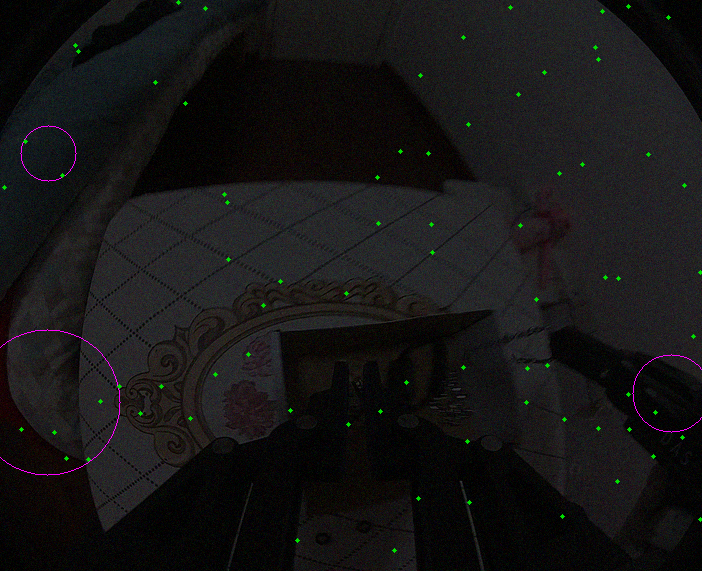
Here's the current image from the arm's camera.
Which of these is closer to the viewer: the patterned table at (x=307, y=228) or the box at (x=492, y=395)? the box
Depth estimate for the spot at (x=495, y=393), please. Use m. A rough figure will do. 0.20 meters
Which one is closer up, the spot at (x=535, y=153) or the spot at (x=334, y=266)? the spot at (x=334, y=266)
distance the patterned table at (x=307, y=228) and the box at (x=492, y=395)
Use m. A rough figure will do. 0.24 meters
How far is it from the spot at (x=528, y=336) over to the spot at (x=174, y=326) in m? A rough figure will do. 0.39 meters
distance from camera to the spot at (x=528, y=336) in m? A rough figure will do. 0.29 meters
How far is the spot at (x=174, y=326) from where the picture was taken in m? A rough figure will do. 0.20 meters
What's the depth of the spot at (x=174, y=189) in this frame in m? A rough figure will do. 0.75 meters
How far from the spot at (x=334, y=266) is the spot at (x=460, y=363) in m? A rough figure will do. 0.16 meters
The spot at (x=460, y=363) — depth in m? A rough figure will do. 0.25 meters
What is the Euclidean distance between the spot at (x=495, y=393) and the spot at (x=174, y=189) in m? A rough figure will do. 1.05 meters
